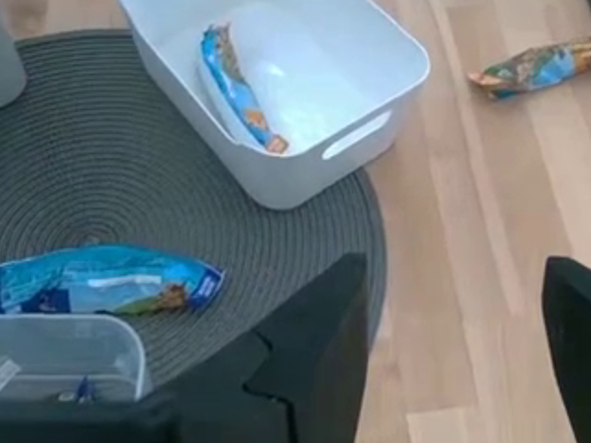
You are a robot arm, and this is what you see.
Looking at the point at (431, 105) and the point at (17, 278), the one further back is the point at (431, 105).
The point at (334, 421) has a depth from the camera of 80 millimetres.
The point at (288, 125) appears at a camera distance of 449 millimetres.
